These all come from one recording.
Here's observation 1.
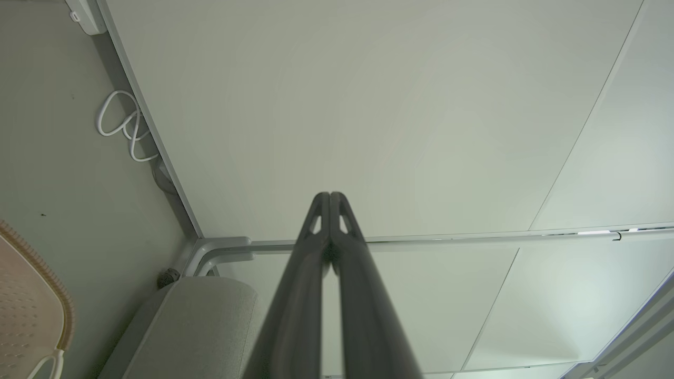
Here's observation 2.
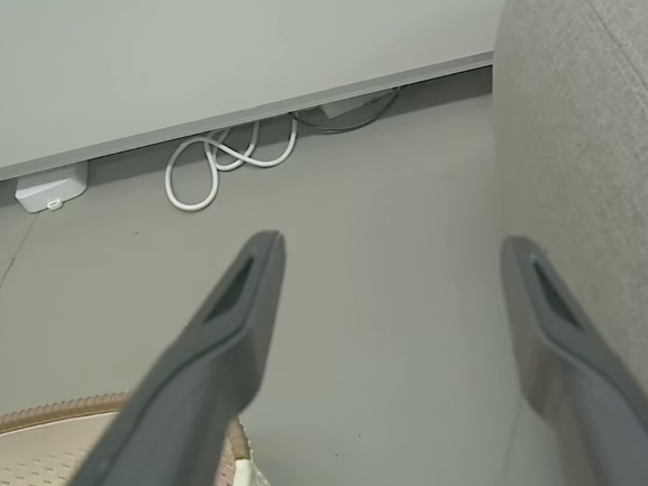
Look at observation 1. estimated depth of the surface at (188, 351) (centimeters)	52
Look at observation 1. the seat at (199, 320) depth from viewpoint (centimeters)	58
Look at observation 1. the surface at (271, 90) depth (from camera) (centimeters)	63
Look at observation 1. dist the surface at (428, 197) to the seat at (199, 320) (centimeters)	71
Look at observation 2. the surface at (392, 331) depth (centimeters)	55
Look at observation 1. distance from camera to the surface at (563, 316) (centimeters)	117
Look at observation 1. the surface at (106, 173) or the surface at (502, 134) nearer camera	surface at (106, 173)
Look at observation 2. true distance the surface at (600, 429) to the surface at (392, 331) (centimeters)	49
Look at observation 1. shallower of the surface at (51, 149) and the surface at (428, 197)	surface at (51, 149)
